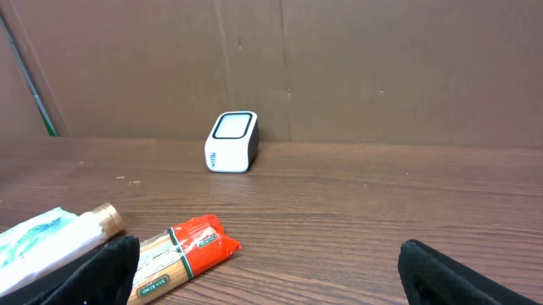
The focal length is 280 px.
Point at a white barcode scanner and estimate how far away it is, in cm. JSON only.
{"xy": [232, 139], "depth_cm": 53.8}
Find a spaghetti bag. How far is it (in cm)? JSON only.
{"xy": [185, 250], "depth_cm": 31.5}
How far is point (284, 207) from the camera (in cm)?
42.6
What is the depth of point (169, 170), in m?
0.586
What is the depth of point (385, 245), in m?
0.336
